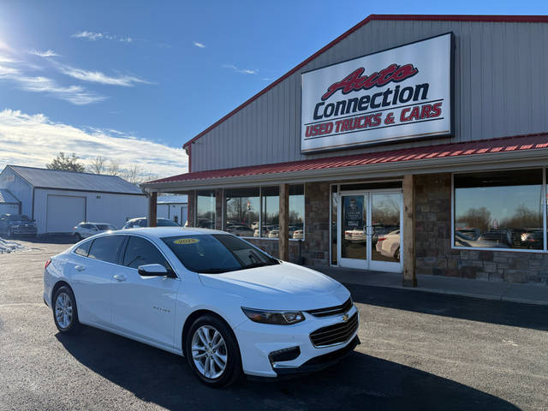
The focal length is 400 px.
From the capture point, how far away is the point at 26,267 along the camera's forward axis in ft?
41.1

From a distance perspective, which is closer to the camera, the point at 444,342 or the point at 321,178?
the point at 444,342

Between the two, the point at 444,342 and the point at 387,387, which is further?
the point at 444,342

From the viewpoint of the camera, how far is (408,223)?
29.0ft

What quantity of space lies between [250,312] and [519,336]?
4016mm

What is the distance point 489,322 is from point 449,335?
1.07m

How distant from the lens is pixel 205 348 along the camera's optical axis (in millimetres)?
3949

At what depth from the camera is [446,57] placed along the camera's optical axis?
10.2 m

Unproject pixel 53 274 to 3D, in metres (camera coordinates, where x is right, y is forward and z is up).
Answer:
(-3.19, 5.80, -1.00)

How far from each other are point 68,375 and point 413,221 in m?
7.13

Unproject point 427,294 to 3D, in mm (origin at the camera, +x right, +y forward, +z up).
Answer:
(3144, 8188, -1830)

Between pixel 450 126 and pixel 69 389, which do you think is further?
pixel 450 126

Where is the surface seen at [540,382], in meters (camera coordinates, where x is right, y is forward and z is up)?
(2.65, 3.98, -1.76)

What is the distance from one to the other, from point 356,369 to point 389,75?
911 cm

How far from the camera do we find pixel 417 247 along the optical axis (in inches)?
416

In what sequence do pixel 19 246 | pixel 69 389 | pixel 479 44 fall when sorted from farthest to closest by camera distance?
pixel 19 246 > pixel 479 44 > pixel 69 389

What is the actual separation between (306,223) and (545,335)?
8075 millimetres

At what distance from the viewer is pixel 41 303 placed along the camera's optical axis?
749cm

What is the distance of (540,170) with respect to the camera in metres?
9.02

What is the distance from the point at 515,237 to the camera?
30.5ft

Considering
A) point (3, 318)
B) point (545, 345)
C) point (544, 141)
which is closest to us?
point (545, 345)

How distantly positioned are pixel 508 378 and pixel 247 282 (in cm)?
282

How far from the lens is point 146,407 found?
3494 millimetres
